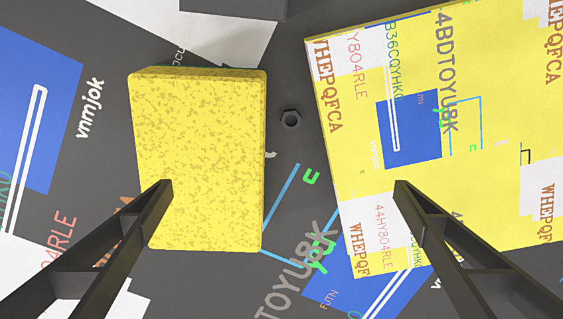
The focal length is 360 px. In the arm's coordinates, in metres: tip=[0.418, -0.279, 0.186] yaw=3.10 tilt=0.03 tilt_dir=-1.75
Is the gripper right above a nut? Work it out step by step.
Nut: pixel (291, 125)
Going straight down, the gripper lands at: (282, 127)
Gap right in the picture ≈ 0.006 m
Gap up in the picture ≈ 0.003 m
Picture right, in the arm's axes = (cos(yaw), sin(yaw)) = (cos(3.10), sin(3.10)) = (-0.999, 0.042)
Picture up, in the arm's axes = (-sin(yaw), cos(yaw)) = (-0.042, -0.999)
Move = gap right × picture right + gap up × picture up = 0.006 × (-0.999, 0.042) + 0.003 × (-0.042, -0.999) = (-0.006, -0.003) m
New position = tip + move = (0.418, -0.279) + (-0.006, -0.003) = (0.412, -0.282) m
Distance to move = √((-0.006)² + (-0.003)²) = 0.007 m
Lined up (within 0.02 m)? 0.007 < 0.02, so yes
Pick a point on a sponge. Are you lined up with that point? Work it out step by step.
Sponge: pixel (203, 153)
Going straight down, the gripper lands at: (282, 127)
Gap right in the picture ≈ -0.046 m
Gap up in the picture ≈ -0.003 m
Picture right, in the arm's axes = (cos(yaw), sin(yaw)) = (cos(3.10), sin(3.10)) = (-0.999, 0.042)
Picture up, in the arm's axes = (-sin(yaw), cos(yaw)) = (-0.042, -0.999)
Move = gap right × picture right + gap up × picture up = -0.046 × (-0.999, 0.042) + (-0.003) × (-0.042, -0.999) = (0.046, 0.001) m
New position = tip + move = (0.418, -0.279) + (0.046, 0.001) = (0.464, -0.278) m
Distance to move = √(0.046² + 0.001²) = 0.046 m
Lined up (within 0.02 m)? 0.046 ≥ 0.02, so no
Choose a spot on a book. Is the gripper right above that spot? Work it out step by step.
Book: pixel (445, 124)
Going straight down, the gripper lands at: (282, 127)
Gap right in the picture ≈ 0.098 m
Gap up in the picture ≈ 0.012 m
Picture right, in the arm's axes = (cos(yaw), sin(yaw)) = (cos(3.10), sin(3.10)) = (-0.999, 0.042)
Picture up, in the arm's axes = (-sin(yaw), cos(yaw)) = (-0.042, -0.999)
Move = gap right × picture right + gap up × picture up = 0.098 × (-0.999, 0.042) + 0.012 × (-0.042, -0.999) = (-0.098, -0.008) m
New position = tip + move = (0.418, -0.279) + (-0.098, -0.008) = (0.320, -0.287) m
Distance to move = √((-0.098)² + (-0.008)²) = 0.098 m
Lined up (within 0.02 m)? 0.098 ≥ 0.02, so no
